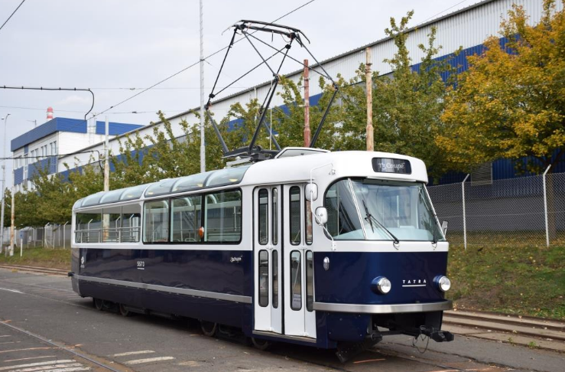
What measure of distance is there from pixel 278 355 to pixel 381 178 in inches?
125

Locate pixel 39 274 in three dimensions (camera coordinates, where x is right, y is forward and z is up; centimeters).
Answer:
(-1343, 3625, -488)

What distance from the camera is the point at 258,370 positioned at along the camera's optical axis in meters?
8.98

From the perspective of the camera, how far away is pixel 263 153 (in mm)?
12172

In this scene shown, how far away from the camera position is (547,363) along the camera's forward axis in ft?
31.7

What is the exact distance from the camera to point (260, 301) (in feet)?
33.5

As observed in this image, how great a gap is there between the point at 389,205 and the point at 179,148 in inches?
1018

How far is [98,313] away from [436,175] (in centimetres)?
1381

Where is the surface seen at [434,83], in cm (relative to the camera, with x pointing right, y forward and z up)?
(560, 2416, 379)

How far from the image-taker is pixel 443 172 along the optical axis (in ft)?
81.1

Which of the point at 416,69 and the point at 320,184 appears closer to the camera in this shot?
the point at 320,184

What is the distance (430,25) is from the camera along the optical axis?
29.4m

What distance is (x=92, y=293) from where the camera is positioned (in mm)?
17016

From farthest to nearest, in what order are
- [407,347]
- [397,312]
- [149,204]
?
1. [149,204]
2. [407,347]
3. [397,312]

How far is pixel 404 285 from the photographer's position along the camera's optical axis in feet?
29.6

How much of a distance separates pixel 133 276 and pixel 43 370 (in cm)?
550

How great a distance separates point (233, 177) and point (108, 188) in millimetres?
25046

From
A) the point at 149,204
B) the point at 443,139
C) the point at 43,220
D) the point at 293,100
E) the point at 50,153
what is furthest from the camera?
the point at 50,153

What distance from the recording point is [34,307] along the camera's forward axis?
17.8 meters

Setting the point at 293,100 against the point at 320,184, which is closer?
the point at 320,184

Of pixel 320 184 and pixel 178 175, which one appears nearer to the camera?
pixel 320 184

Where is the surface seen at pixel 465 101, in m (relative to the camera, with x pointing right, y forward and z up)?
(6.07, 21.70, 2.79)

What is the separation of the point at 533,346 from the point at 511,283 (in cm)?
529
